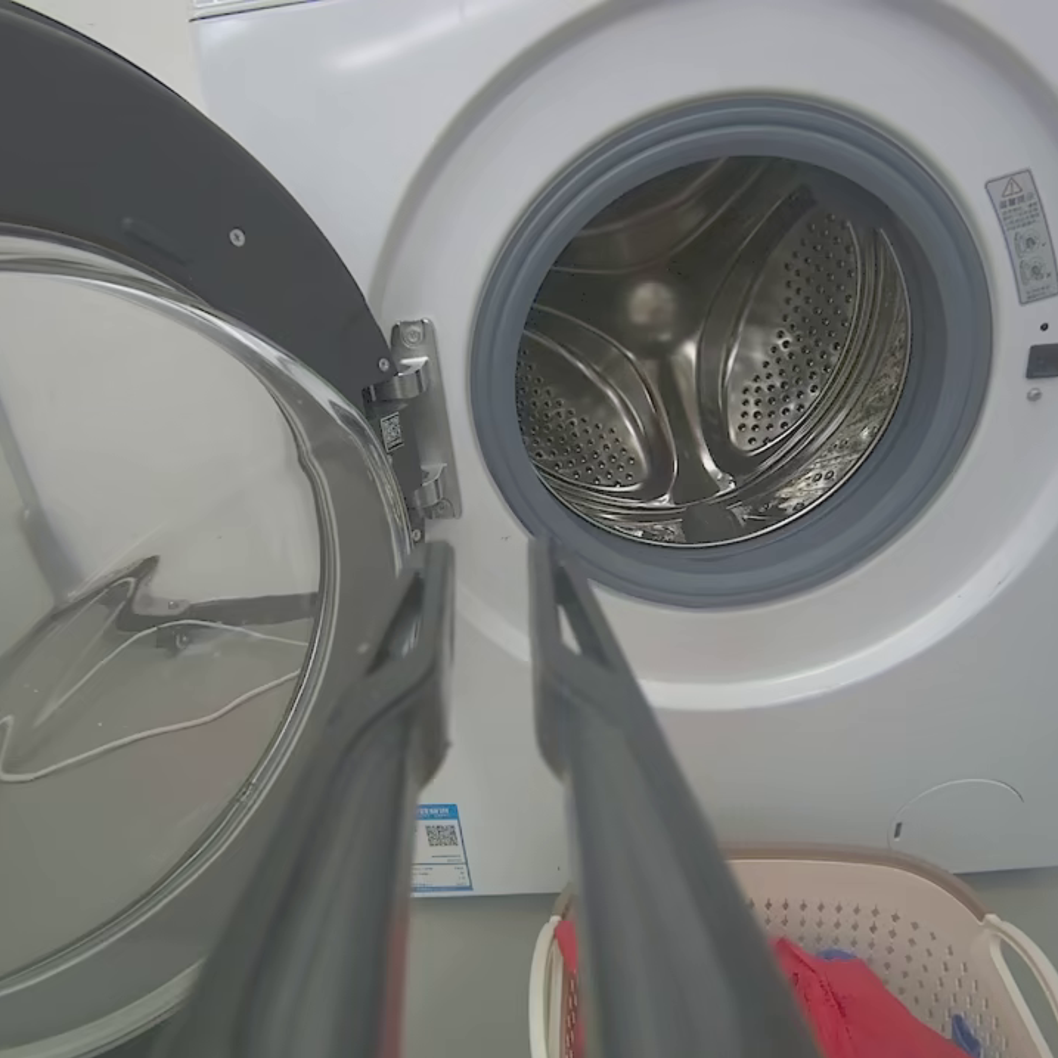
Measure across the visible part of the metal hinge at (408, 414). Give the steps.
True span ≈ 12.7 cm
Edge pixels: (395, 327), (425, 516)
Apparent span = √((425 - 395)² + (516 - 327)²) = 191 px
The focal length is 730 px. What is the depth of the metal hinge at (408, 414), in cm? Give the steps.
Depth = focal length · true span / apparent span = 730 · 12.7 / 191 = 48.5 cm
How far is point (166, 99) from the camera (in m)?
0.299
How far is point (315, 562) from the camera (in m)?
0.366
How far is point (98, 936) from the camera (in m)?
0.310
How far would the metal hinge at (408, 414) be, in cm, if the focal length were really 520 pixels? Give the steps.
Depth = focal length · true span / apparent span = 520 · 12.7 / 191 = 34.6 cm
